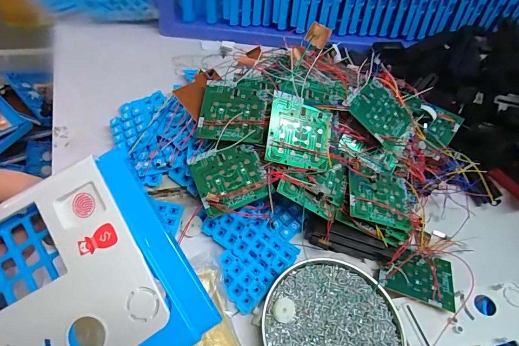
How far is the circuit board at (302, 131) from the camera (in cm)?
36.3
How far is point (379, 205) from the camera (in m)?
0.370
